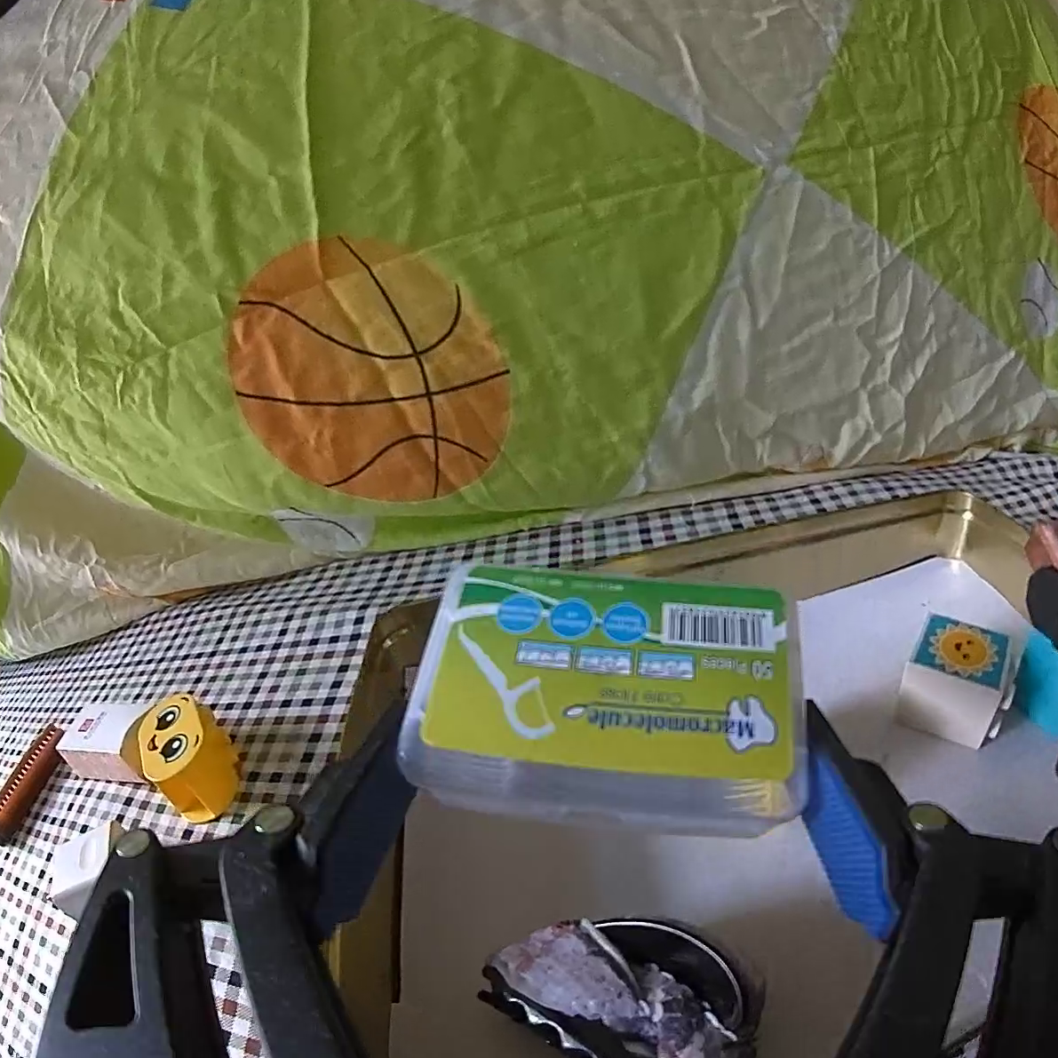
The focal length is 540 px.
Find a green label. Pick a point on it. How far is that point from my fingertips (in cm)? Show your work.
Where the fingertips would meet: pixel (600, 706), depth ≈ 13.1 cm
Green label: pixel (609, 691), depth ≈ 10.0 cm
Ahead = object depth - fingertip depth = 10.0 - 13.1 = -3.1 cm
Right of the fingertips ≈ 0.2 cm
Down from the fingertips ≈ -1.1 cm
Straight-line distance = sqrt(ahead^2 + right^2 + down^2) = sqrt((-3.1)^2 + 0.2^2 + (-1.1)^2) = 3.3 cm
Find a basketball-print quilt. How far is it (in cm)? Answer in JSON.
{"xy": [529, 225], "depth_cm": 23.5}
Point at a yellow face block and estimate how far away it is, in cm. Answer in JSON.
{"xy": [183, 758], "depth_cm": 17.0}
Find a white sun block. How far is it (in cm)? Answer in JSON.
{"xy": [960, 678], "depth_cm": 15.3}
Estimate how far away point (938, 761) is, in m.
0.161
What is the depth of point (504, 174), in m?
0.218
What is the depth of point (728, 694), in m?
0.099
